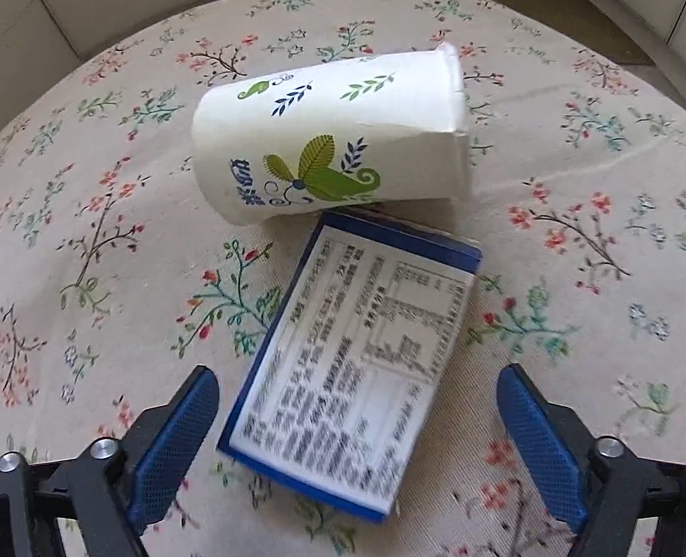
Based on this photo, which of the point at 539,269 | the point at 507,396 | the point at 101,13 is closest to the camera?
the point at 507,396

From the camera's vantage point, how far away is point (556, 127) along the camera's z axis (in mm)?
159

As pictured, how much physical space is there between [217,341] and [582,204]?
0.16 metres

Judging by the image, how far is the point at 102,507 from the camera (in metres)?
0.05

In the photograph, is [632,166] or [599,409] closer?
[599,409]

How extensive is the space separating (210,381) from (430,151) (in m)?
0.09

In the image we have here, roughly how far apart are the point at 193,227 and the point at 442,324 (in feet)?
0.36

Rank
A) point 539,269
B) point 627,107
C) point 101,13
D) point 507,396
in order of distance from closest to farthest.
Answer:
1. point 507,396
2. point 539,269
3. point 627,107
4. point 101,13

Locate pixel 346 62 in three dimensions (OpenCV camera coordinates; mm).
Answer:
(0, -59, 92)

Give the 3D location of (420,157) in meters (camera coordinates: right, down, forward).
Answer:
(0.018, -0.029, 0.086)

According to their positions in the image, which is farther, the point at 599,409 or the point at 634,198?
the point at 634,198

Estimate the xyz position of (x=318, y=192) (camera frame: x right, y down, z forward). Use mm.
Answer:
(-7, -23, 101)

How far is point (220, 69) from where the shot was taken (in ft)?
0.61

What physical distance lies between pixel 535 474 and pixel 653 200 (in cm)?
14.9

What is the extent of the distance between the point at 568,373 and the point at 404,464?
69 mm

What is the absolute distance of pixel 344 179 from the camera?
0.10 meters

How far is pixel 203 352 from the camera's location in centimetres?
13.8

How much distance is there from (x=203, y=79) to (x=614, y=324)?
0.779 ft

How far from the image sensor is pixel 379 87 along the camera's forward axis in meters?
0.08

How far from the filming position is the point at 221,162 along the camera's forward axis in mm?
103

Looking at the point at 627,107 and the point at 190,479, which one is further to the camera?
the point at 627,107

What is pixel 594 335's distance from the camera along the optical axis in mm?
121

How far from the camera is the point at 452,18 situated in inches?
7.82
